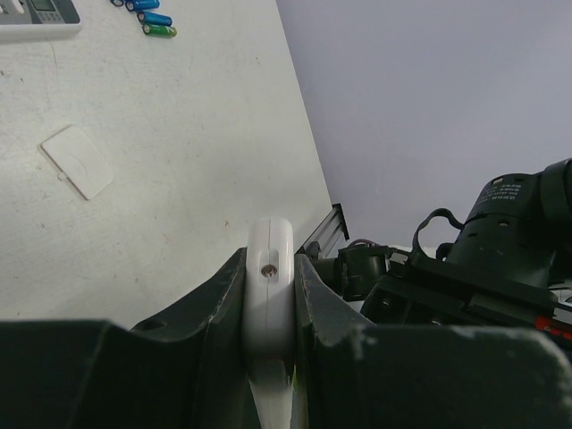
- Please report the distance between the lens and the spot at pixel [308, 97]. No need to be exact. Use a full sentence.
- From the viewpoint of this photo, the spot at pixel [308, 97] is 31 inches away.
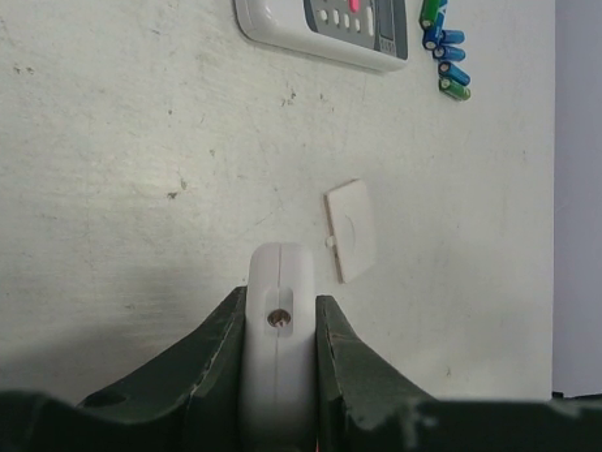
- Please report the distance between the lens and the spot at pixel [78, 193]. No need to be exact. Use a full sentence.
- From the viewpoint of this photo, the spot at pixel [78, 193] is 6 inches away.
